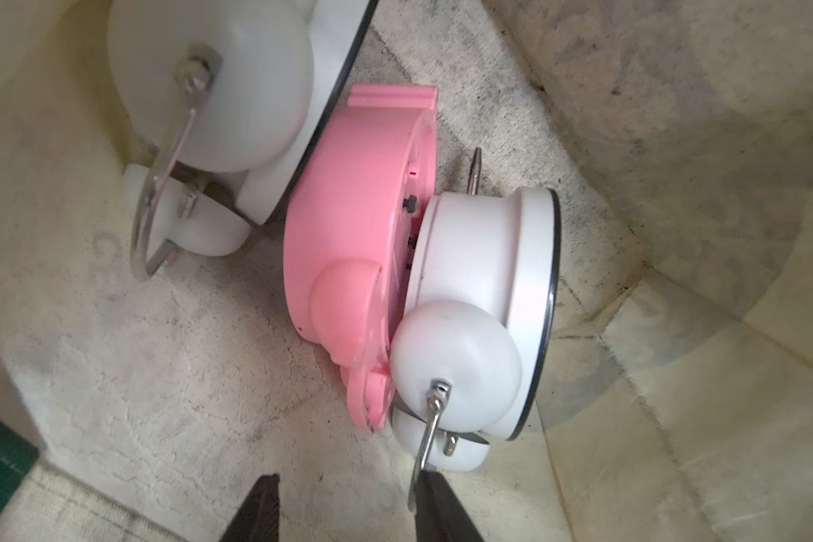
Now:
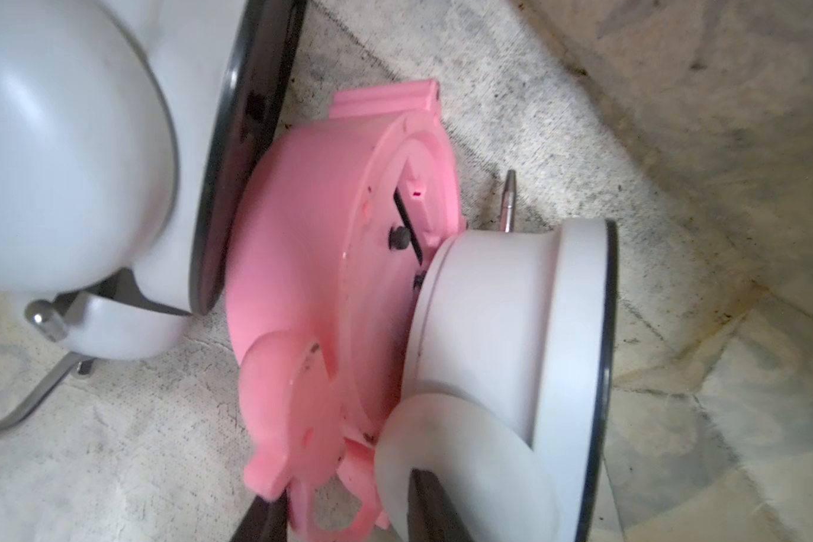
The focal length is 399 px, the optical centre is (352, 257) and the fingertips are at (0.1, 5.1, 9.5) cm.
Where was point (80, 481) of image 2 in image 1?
[161, 343]
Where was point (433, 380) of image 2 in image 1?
[436, 293]
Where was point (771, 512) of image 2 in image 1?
[641, 399]
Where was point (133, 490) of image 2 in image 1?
[195, 358]
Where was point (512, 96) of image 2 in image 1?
[490, 99]
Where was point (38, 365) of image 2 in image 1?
[126, 253]
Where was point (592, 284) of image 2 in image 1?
[545, 227]
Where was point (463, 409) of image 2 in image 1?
[464, 308]
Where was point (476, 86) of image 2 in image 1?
[465, 87]
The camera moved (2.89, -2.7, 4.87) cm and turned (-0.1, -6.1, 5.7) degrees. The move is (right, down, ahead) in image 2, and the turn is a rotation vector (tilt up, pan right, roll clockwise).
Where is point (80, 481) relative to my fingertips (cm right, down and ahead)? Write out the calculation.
In image 1: (161, 343)
Lens distortion: small
Corrected for the turn = (161, 343) rotated by (0.1, 6.1, -5.7) degrees = (220, 354)
Disparity in x = 220 - 80 = 140 px
Pixels from centre = 220 - 352 = -132 px
Depth = (focal length * move right - pixels from centre * move ahead) / disparity = (399 * 2.89 - (-132) * 4.87) / 140 = (1153.11 - (-642.84)) / 140 = 1795.95 / 140 = 12.8 cm
Right of the camera ~ -8.7 cm
Down from the camera ~ 6.7 cm
Offset = (right, down, depth) - fingertips = (-8.7, 6.7, 12.8) - (0.1, 5.1, 9.5) = (-8.8, 1.6, 3.3) cm
Between the fingers? no
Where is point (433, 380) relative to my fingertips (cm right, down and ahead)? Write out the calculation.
In image 1: (436, 293)
Lens distortion: small
Corrected for the turn = (436, 293) rotated by (0.1, 6.1, -5.7) degrees = (485, 282)
Disparity in y = 282 - 380 = -98 px
Pixels from centre = 282 - 257 = 25 px
Depth = (focal length * move down - pixels from centre * move ahead) / disparity = (399 * (-2.7) - 25 * 4.87) / (-98) = (-1077.3 - 121.75) / (-98) = -1199.05 / (-98) = 12.2 cm
Right of the camera ~ 2.5 cm
Down from the camera ~ 3.5 cm
Offset = (right, down, depth) - fingertips = (2.5, 3.5, 12.2) - (0.1, 5.1, 9.5) = (2.4, -1.6, 2.7) cm
Between the fingers? no
